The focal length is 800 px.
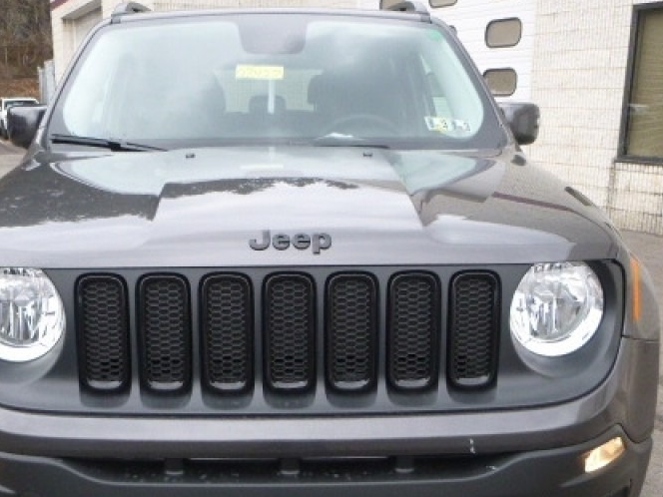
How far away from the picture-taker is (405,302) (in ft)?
5.86

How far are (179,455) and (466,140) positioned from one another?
5.85 ft

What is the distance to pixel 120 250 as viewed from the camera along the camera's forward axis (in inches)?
68.7

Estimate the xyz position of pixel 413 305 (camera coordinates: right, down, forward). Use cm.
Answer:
(18, 13, 179)

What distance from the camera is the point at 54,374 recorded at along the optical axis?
1738 millimetres

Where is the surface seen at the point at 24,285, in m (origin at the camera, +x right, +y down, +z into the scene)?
(-0.70, 0.08, 1.77)

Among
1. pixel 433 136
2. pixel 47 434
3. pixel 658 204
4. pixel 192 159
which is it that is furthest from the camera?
pixel 658 204

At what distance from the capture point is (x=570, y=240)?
1.90 metres

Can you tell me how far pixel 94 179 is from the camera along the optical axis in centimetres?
232

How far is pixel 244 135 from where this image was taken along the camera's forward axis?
290 cm

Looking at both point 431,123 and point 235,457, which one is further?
point 431,123

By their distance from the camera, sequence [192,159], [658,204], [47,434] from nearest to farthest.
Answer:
[47,434]
[192,159]
[658,204]

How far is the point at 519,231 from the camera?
1.89 metres

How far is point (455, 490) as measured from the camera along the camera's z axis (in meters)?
1.71

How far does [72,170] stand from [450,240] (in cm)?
128

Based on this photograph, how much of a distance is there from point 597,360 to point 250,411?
806 mm

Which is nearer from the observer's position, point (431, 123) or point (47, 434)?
point (47, 434)

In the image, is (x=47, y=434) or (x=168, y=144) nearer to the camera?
(x=47, y=434)

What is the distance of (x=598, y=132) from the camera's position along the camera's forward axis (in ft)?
32.9

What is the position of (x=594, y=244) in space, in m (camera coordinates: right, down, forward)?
(0.61, -0.01, 1.92)

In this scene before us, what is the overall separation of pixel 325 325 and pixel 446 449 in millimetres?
370

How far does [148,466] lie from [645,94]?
9.01 meters

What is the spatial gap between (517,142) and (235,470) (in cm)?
218
